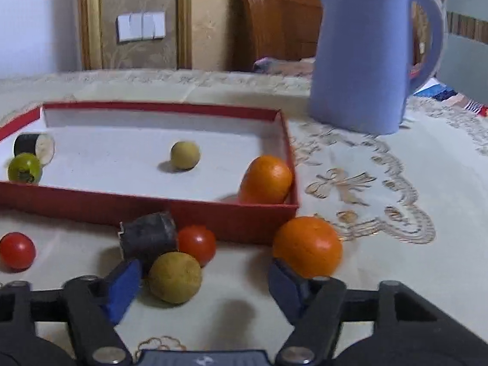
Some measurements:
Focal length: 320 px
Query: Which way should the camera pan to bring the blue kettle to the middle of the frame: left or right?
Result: right
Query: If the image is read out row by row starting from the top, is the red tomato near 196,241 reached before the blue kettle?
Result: no
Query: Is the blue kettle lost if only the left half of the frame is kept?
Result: yes
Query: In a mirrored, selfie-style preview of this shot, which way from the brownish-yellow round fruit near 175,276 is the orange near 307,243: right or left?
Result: left
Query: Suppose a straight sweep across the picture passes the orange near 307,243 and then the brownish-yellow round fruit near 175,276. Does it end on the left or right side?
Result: left
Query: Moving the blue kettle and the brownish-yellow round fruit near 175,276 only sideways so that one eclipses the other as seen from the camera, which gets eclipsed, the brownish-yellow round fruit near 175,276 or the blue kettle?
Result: the blue kettle
